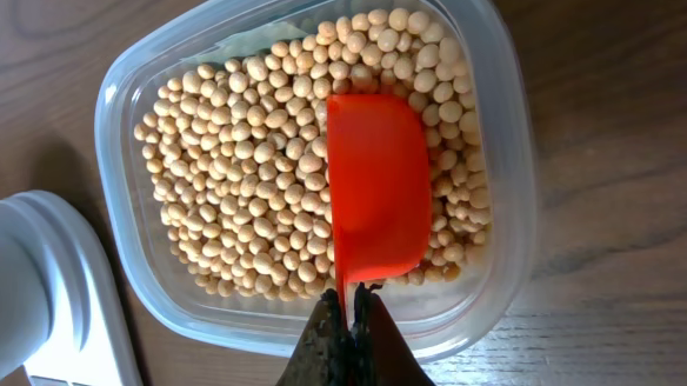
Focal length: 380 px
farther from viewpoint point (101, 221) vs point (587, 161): point (101, 221)
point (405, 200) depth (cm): 11
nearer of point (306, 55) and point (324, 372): point (324, 372)
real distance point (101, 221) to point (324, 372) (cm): 30
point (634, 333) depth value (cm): 15
